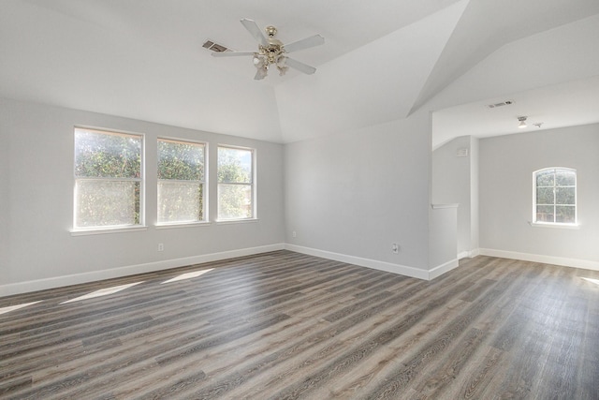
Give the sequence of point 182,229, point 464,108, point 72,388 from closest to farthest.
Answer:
point 72,388
point 464,108
point 182,229

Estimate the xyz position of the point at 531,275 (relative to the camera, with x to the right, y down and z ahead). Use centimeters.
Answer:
(376, 123, 453)

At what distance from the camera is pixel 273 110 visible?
18.0 feet

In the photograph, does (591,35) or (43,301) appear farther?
(43,301)

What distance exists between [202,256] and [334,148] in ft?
11.0

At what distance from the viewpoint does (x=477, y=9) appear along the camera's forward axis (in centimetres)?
283

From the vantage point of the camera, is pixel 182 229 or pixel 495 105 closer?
pixel 495 105

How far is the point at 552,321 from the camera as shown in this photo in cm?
289

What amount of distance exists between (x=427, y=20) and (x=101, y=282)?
548 cm

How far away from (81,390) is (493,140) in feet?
24.2

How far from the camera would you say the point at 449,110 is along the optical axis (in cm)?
411

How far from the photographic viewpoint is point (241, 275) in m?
4.50

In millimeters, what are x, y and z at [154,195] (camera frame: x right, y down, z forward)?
(-2505, -81, 4836)

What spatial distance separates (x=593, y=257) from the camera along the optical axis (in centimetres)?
489

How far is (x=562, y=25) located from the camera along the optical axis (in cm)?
302

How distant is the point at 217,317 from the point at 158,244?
2493 mm

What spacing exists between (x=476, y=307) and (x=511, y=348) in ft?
2.96

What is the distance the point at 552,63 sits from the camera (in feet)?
10.3

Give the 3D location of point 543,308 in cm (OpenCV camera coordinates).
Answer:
(282, 126, 323)

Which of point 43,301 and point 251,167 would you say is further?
point 251,167

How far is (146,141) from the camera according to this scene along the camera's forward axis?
4.75 m

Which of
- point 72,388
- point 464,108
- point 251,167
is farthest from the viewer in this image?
point 251,167

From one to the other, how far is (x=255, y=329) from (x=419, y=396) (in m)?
1.52
